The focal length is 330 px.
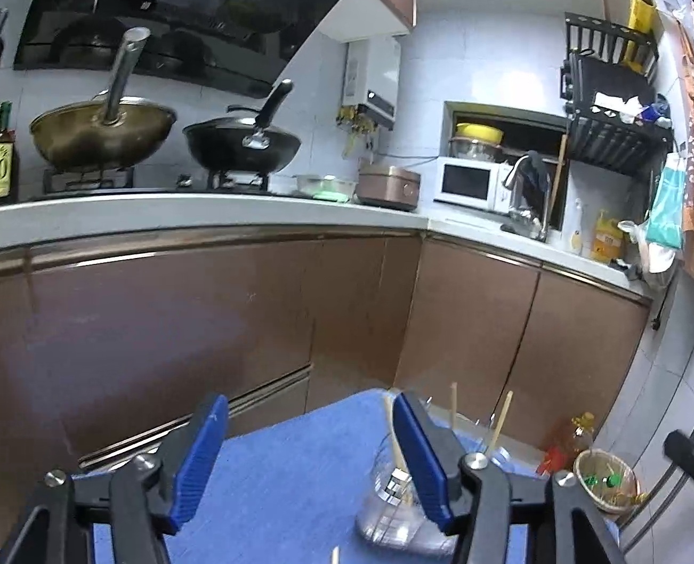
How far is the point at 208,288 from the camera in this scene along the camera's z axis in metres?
0.484

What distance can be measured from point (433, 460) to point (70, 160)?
68.6 cm

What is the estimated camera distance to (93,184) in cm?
48.3

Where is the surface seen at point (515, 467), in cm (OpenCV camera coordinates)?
(29.1, 29.7, 42.9)

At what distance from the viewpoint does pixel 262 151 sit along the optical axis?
732mm

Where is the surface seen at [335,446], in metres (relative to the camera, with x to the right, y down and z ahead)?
(-0.014, 0.249, 0.453)

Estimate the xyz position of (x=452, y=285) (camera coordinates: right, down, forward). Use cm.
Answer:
(38.9, 0.8, 116.2)

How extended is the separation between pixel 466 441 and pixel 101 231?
63.2 centimetres

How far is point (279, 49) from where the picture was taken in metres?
0.890

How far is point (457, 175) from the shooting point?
1.587 m

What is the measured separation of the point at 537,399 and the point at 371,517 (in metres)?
0.990

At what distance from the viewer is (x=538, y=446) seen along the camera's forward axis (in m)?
0.991

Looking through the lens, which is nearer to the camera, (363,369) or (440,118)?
(363,369)

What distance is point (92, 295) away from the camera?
323 millimetres

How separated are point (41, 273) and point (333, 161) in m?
1.439

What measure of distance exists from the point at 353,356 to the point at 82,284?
775mm

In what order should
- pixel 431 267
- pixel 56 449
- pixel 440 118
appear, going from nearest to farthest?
pixel 56 449
pixel 431 267
pixel 440 118

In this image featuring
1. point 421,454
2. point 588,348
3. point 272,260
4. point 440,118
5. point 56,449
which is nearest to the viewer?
point 421,454

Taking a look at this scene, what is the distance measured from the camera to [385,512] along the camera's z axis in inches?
10.82

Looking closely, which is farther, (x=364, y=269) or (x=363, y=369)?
(x=363, y=369)

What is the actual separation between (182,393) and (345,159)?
4.680ft

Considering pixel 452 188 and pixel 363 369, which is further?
pixel 452 188

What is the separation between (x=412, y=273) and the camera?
46.90 inches
